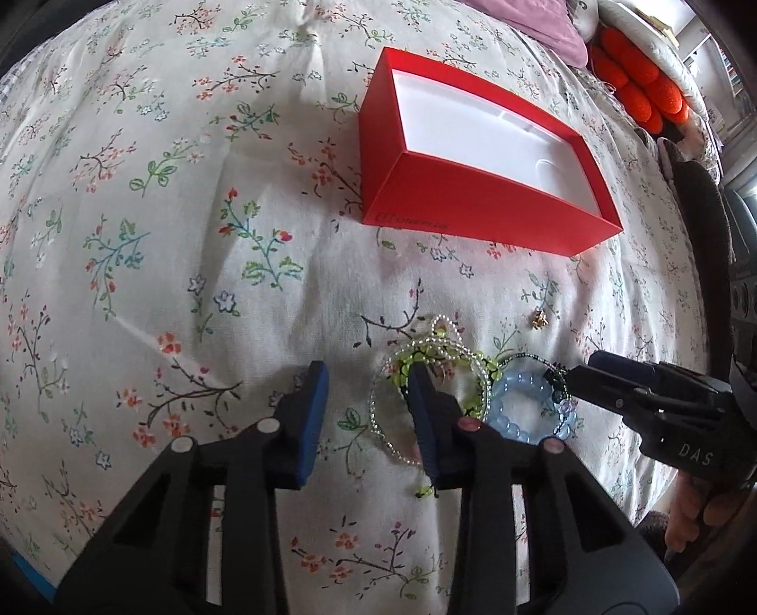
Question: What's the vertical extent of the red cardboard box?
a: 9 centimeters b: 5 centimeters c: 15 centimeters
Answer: b

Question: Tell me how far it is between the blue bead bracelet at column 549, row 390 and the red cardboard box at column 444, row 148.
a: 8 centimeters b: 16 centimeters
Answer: b

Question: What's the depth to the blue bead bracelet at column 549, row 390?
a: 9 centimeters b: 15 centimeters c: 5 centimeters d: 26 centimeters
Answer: b

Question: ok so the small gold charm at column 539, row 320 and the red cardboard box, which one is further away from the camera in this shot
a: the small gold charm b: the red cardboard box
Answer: a

